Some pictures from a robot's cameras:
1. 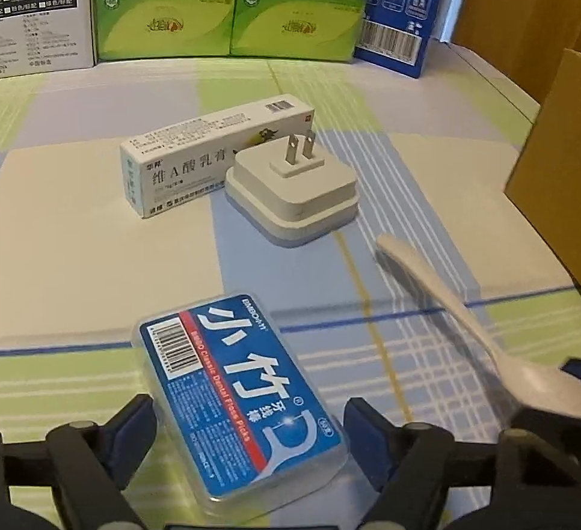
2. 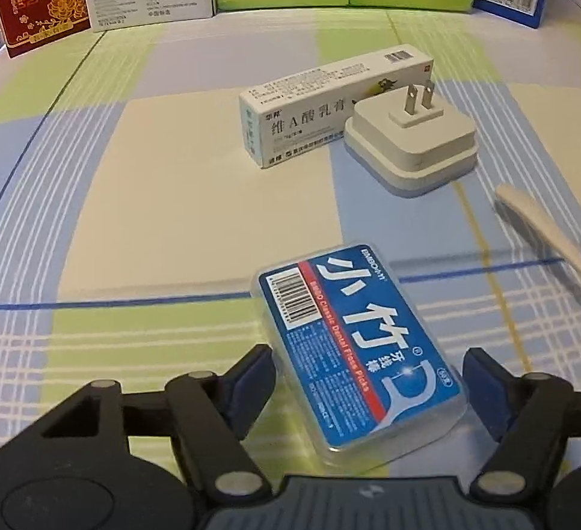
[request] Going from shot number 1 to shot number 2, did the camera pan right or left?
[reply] left
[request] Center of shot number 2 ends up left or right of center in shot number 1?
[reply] left
